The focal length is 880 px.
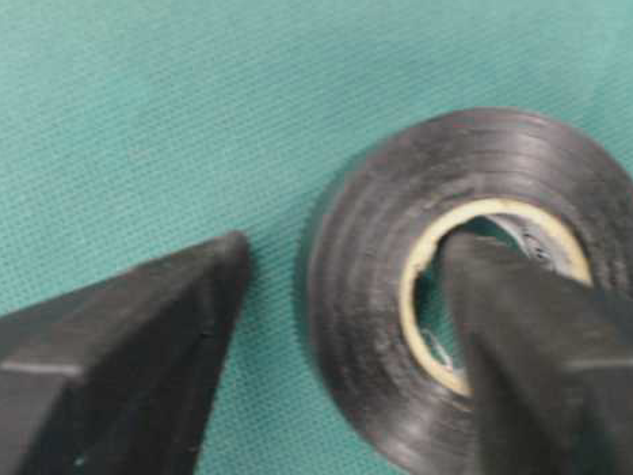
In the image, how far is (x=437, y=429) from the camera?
0.512 ft

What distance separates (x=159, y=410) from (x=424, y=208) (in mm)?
58

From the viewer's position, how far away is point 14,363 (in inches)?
3.59

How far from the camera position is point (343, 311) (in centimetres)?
15.2

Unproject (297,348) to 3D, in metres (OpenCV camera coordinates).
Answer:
(-0.004, 0.021, 0.170)

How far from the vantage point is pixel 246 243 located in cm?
16.3

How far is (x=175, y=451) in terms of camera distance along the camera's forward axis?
124 millimetres

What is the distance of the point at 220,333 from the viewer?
0.146 meters

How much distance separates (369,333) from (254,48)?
5.8 cm

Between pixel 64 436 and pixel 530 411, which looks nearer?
pixel 64 436

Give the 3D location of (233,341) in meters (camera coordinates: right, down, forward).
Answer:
(-0.016, 0.020, 0.168)

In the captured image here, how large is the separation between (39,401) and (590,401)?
0.169 ft

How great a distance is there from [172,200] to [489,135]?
0.195 ft

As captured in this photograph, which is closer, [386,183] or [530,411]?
[530,411]

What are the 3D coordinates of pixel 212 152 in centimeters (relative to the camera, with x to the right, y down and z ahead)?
(-2.0, -1.6, 16.6)

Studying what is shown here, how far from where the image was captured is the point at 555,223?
0.157 metres

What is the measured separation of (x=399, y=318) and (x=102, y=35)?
2.93 inches

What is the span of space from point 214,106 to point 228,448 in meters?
0.065

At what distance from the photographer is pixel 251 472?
16.9 cm

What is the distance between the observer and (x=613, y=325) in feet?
0.326

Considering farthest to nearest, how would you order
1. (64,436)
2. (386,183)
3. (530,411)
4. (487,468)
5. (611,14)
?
(611,14)
(386,183)
(487,468)
(530,411)
(64,436)

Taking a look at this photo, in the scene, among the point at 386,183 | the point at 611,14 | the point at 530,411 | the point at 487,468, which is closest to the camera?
the point at 530,411

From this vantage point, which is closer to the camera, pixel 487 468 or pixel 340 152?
pixel 487 468
